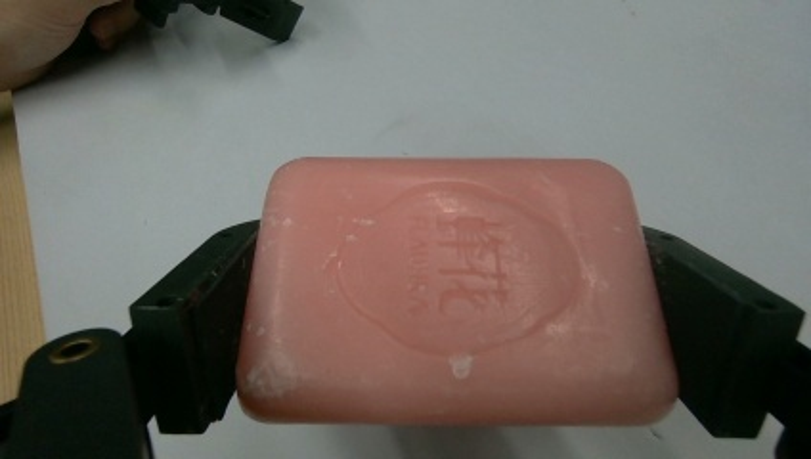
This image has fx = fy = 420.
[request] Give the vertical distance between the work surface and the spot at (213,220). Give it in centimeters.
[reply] It's 0.0 cm up.
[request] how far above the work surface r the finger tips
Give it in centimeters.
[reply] The drop is 4.2 cm.
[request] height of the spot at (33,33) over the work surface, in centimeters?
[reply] It's 3.2 cm up.
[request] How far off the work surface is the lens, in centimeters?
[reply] It's 14.2 cm up.
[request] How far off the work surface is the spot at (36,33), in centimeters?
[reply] Its height is 3.1 cm.
